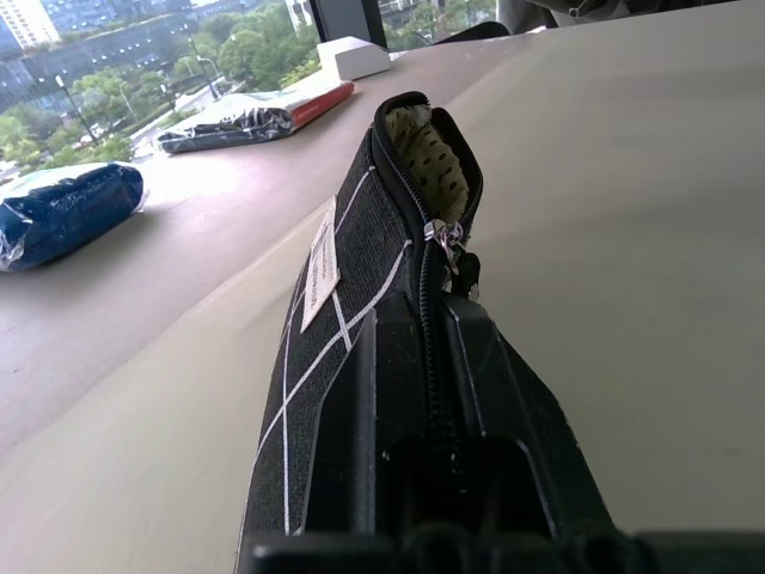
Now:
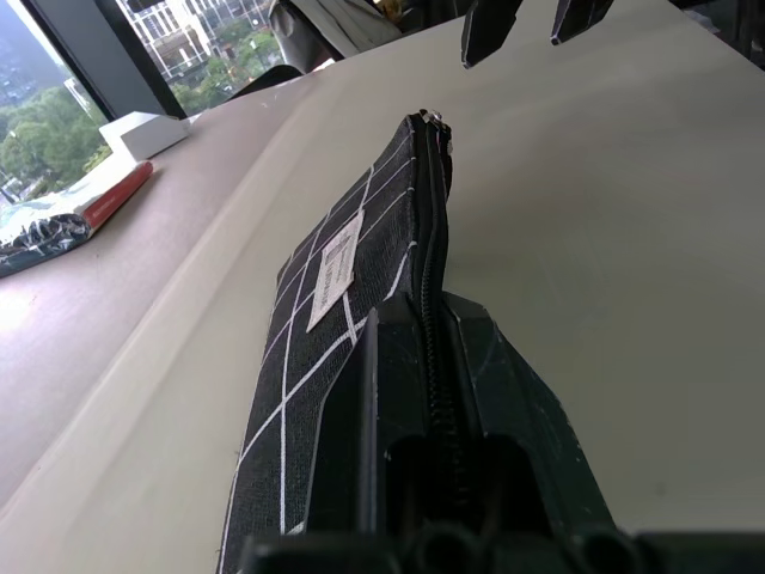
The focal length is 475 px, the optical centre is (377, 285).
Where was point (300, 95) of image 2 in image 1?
[506, 53]
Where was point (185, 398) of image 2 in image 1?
hidden
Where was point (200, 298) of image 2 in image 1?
hidden
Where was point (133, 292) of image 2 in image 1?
[318, 184]
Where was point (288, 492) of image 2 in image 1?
on the gripper
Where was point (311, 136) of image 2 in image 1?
[507, 93]
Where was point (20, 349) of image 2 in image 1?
[222, 204]
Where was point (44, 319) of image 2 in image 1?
[243, 187]
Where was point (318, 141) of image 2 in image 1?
[514, 99]
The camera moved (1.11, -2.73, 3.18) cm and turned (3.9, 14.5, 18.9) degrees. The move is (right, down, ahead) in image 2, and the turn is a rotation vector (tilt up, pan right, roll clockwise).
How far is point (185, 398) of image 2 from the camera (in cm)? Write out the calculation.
Match in image 1: hidden, so can't triangulate
Depth by eye ~ 23.1 cm
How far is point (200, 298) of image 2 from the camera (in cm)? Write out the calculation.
Match in image 1: hidden, so can't triangulate
Depth by eye ~ 30.0 cm
